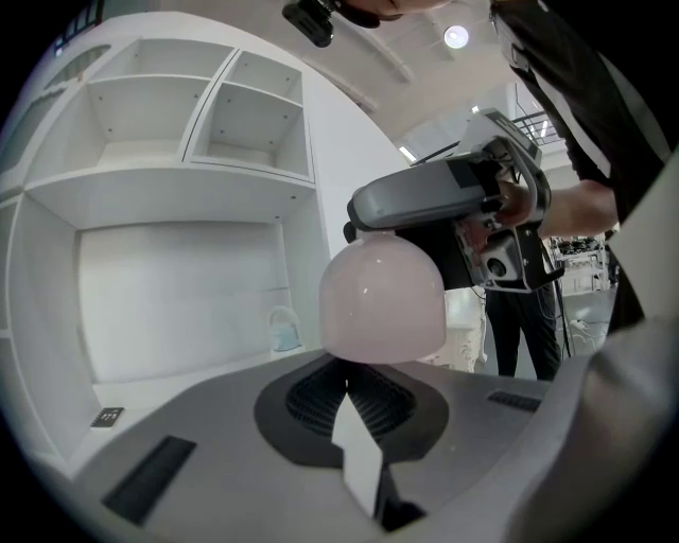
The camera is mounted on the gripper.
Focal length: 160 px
Which is farther out, point (386, 351) or point (250, 238)? Point (250, 238).
Give the depth of point (220, 340) relative to the camera. (Unit: centimeters) 38 cm.
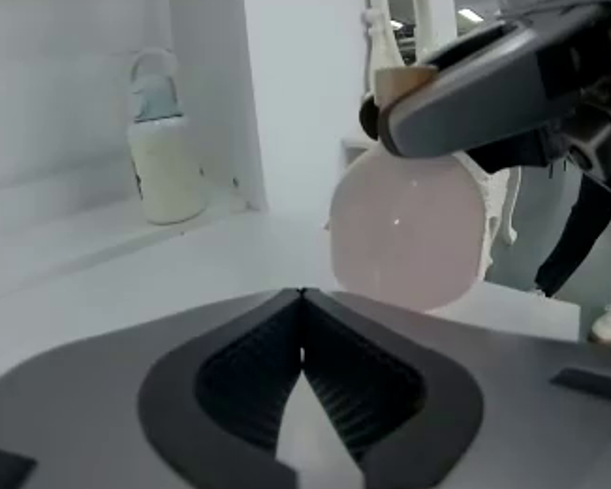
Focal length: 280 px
Which is farther out, point (316, 72) or point (102, 57)? Point (316, 72).
Give the depth of point (121, 273) relative to the camera. (Unit: centimeters) 28 cm.
